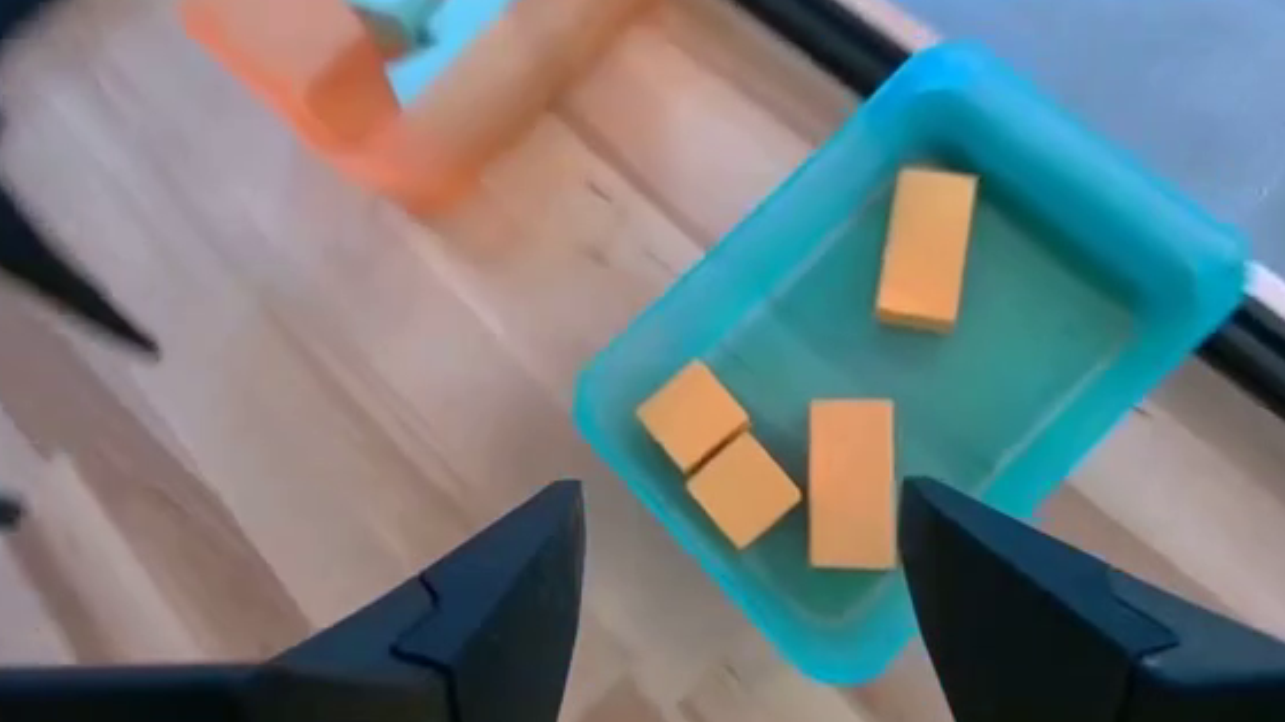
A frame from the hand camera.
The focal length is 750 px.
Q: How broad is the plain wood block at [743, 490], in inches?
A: roughly 1.2 in
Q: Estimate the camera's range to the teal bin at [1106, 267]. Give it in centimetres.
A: roughly 27.7 cm
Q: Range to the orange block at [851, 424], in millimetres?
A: roughly 278 mm
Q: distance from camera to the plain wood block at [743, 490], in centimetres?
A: roughly 26.5 cm
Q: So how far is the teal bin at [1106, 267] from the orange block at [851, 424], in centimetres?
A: roughly 11.2 cm
